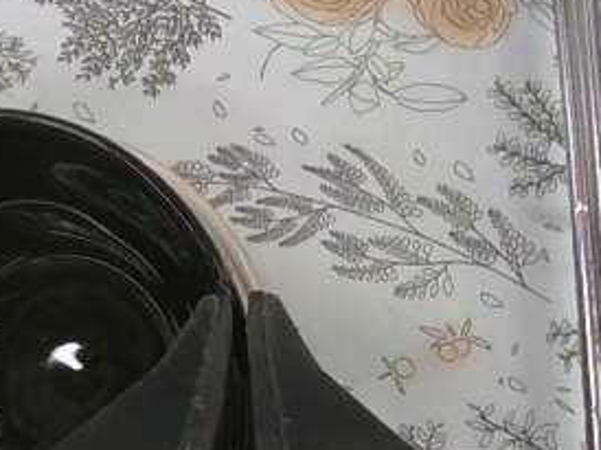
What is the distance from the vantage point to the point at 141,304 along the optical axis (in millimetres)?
193

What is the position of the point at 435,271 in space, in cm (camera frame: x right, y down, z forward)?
(3.7, 1.3, 24.4)

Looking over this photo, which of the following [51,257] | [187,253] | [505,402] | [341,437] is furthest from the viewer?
[505,402]

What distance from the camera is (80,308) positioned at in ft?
0.646

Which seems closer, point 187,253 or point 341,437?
point 341,437

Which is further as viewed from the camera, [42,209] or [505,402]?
[505,402]

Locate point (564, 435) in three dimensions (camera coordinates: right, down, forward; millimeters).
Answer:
(71, 57, 238)

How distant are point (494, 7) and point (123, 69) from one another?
11.0 cm

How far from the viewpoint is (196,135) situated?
0.249 meters

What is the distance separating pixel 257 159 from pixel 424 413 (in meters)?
0.085

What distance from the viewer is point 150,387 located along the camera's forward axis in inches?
3.93

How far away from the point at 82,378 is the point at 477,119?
5.16 inches

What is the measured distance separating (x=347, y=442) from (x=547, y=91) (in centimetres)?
18.9

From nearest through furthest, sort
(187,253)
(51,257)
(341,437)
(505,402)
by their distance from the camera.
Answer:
(341,437) → (187,253) → (51,257) → (505,402)

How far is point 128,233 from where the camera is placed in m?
0.180

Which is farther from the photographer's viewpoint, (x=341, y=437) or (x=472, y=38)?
(x=472, y=38)

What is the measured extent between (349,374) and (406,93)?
82mm

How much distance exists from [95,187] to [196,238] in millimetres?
30

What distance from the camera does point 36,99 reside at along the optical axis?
0.250 metres

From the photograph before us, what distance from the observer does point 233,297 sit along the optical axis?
0.508ft

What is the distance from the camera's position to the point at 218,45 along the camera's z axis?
252 millimetres

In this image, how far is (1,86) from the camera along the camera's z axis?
0.821ft

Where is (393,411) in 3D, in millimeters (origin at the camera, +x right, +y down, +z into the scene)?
(25, 51, 239)
